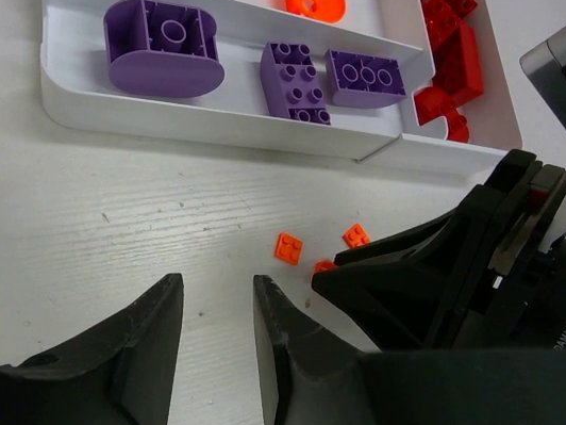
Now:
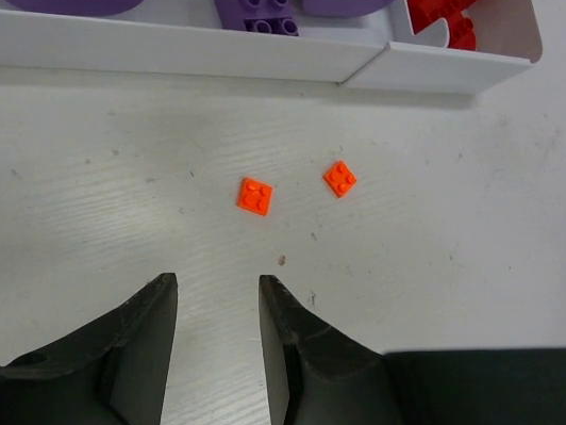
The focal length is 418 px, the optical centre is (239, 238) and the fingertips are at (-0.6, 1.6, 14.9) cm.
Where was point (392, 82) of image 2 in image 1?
[400, 163]
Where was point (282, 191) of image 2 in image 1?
[310, 246]
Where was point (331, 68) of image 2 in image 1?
[353, 149]
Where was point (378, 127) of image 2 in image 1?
[388, 197]
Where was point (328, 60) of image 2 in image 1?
[352, 143]
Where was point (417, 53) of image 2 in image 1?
[422, 143]
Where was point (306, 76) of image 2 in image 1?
[333, 153]
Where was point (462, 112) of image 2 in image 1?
[457, 189]
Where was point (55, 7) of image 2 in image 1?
[149, 92]
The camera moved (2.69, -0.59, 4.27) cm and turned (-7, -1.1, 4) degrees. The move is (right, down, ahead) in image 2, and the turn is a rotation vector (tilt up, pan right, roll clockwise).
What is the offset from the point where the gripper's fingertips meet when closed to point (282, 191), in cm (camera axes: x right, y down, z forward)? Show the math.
Match in image 1: (310, 246)
Lens distortion: small
With the camera's turn undone = (310, 246) rotated by (7, 1.1, -4) degrees = (317, 189)
Disparity in x = 317 − 282 = 35 px
Pixels from centre = 317 − 239 = 78 px
Depth = (focal length × move right − pixels from centre × move ahead) / disparity = (418 × 2.69 − 78 × 4.27) / 35 = (1124.42 − 333.06) / 35 = 791.36 / 35 = 22.6 cm
Right of the camera = (x − centre x) × depth / focal length = (282 − 239) × 22.6 / 418 = 2.3 cm
Down from the camera = (y − centre y) × depth / focal length = (191 − 238) × 22.6 / 418 = -2.5 cm
Offset = (right, down, depth) − fingertips = (2.3, -2.5, 22.6) − (-0.6, 1.6, 14.9) = (2.9, -4.1, 7.7) cm
Between the fingers? no
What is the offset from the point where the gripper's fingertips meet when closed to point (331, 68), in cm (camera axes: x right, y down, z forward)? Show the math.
Match in image 1: (353, 149)
Lens distortion: small
With the camera's turn undone = (353, 149) rotated by (7, 1.1, -4) degrees = (357, 85)
Disparity in x = 357 − 331 = 26 px
Pixels from centre = 357 − 239 = 118 px
Depth = (focal length × move right − pixels from centre × move ahead) / disparity = (418 × 2.69 − 118 × 4.27) / 26 = (1124.42 − 503.86) / 26 = 620.56 / 26 = 23.9 cm
Right of the camera = (x − centre x) × depth / focal length = (331 − 239) × 23.9 / 418 = 5.3 cm
Down from the camera = (y − centre y) × depth / focal length = (68 − 238) × 23.9 / 418 = -9.7 cm
Offset = (right, down, depth) − fingertips = (5.3, -9.7, 23.9) − (-0.6, 1.6, 14.9) = (5.9, -11.3, 9.0) cm
Between the fingers? no
